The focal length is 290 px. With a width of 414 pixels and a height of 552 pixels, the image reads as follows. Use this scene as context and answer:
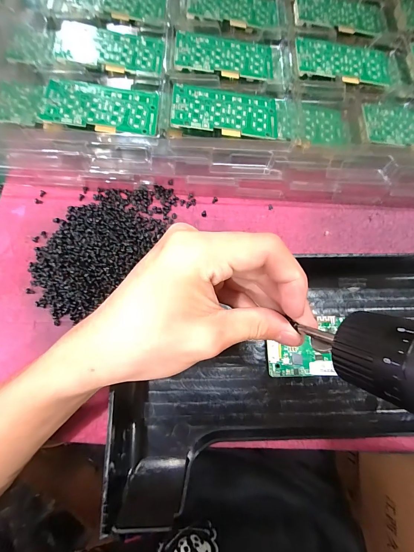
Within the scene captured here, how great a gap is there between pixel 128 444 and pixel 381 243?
28.9 centimetres

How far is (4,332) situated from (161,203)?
0.180m

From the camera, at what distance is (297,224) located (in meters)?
0.288

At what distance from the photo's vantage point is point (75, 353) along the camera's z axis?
0.148m

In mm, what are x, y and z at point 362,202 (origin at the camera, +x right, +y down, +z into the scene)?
(161, -76, 299)

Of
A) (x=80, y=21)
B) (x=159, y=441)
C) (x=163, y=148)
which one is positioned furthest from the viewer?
(x=80, y=21)

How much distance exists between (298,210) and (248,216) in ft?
0.171

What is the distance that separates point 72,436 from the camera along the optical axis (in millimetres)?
227

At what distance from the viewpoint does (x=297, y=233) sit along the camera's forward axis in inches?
11.21

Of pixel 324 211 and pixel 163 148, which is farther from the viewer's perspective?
pixel 324 211

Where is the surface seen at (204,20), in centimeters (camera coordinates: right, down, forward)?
(-0.3, -25.5, 28.7)

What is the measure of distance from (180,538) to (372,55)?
1.701ft

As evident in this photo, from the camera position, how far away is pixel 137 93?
26.3 centimetres

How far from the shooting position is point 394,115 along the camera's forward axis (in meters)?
0.282

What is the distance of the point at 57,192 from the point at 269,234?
0.785 feet

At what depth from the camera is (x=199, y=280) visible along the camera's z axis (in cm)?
13.3

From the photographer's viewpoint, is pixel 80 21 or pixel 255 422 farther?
pixel 80 21

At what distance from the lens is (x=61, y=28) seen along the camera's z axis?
0.274 meters

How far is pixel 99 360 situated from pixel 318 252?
22.1 centimetres

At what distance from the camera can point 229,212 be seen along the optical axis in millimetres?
289

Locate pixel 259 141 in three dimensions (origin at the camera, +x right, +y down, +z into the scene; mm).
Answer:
(47, -119, 255)

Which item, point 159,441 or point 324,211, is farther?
point 324,211

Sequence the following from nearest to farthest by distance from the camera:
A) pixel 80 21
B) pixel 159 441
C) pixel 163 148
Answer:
pixel 159 441 < pixel 163 148 < pixel 80 21
